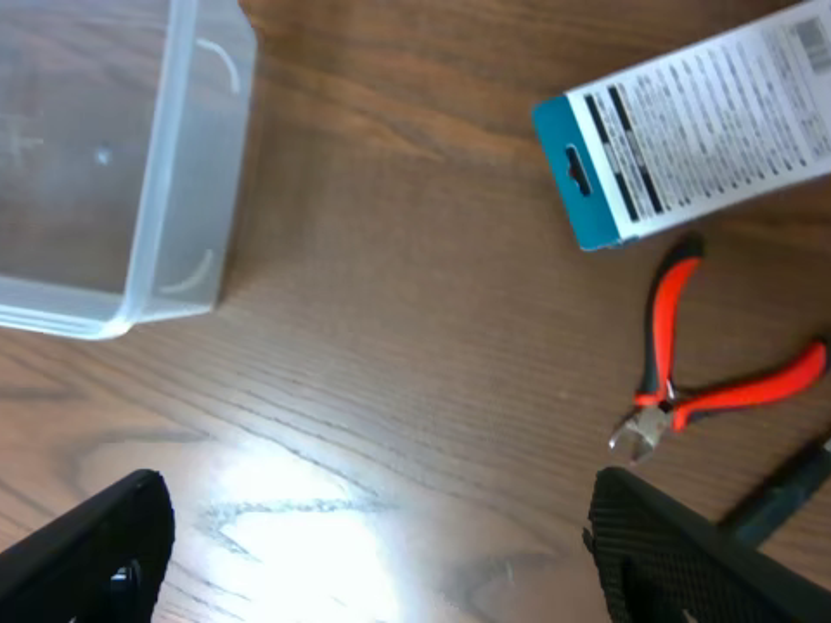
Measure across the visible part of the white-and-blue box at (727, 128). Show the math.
Real span ≈ 7.5 cm
Opposite edges: (697, 43), (752, 198)
Span in pixels = √((752 - 697)² + (198 - 43)²) = 164 px
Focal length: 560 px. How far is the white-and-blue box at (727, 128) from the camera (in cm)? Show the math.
Depth = focal length · real span / span in pixels = 560 · 7.5 / 164 = 25.6 cm
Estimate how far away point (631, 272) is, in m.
0.278
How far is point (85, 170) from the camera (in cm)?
32.9
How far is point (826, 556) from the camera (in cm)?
26.0
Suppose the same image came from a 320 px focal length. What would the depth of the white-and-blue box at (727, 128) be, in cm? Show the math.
Depth = focal length · real span / span in pixels = 320 · 7.5 / 164 = 14.6 cm
